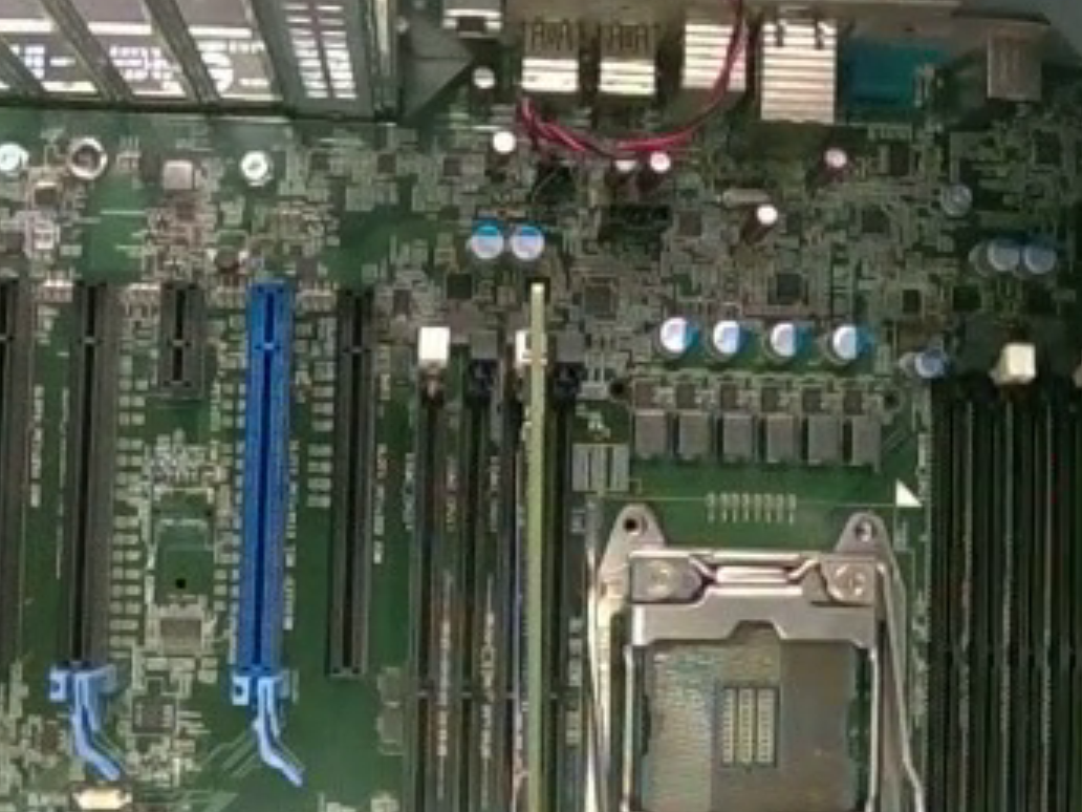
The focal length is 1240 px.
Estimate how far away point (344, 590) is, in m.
0.291
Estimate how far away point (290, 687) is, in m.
0.292
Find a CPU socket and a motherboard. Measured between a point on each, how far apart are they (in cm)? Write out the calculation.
CPU socket: pixel (756, 782), depth ≈ 29.3 cm
Motherboard: pixel (322, 530), depth ≈ 29.4 cm
Offset in the image plane ≈ 11.9 cm
Depth offset = 29.4 - 29.3 = 0.1 cm
Total distance = sqrt(offset in the image plane^2 + depth offset^2) = sqrt(11.9^2 + 0.1^2) = 11.9 cm
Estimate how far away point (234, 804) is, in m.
0.290
